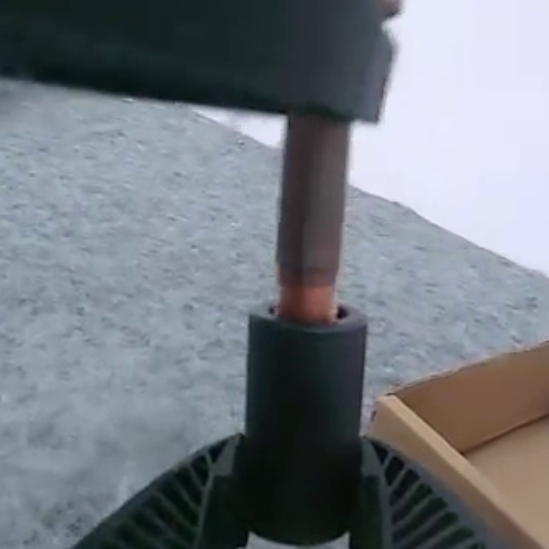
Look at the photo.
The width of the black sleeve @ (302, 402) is 1.9 cm.
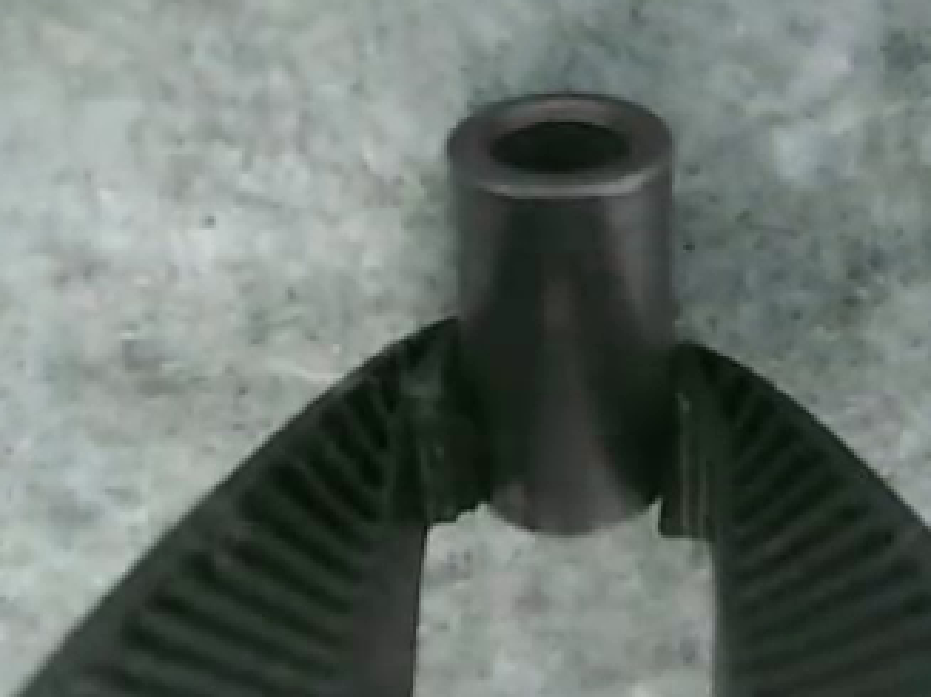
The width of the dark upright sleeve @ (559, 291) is 1.9 cm.
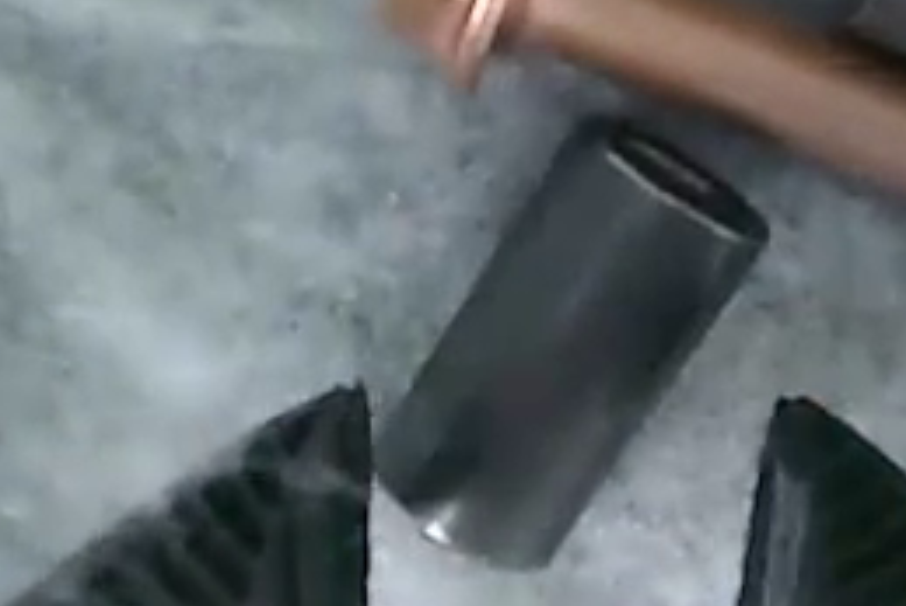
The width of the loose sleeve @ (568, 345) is 1.7 cm.
